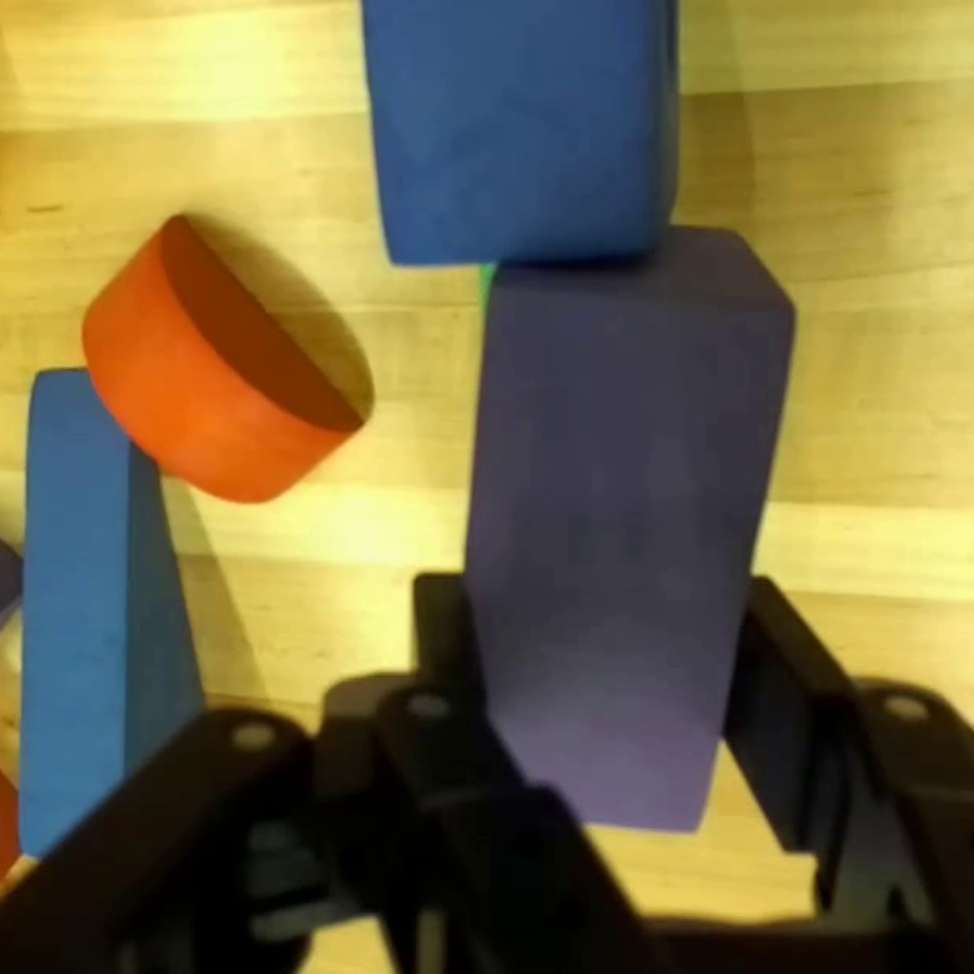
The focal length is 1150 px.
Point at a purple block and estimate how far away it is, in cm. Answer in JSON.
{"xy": [638, 347], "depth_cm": 13.7}
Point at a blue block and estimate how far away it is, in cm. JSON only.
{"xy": [520, 52], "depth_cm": 14.0}
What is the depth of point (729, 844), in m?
0.36
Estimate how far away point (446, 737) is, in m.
0.12
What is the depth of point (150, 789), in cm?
10.8
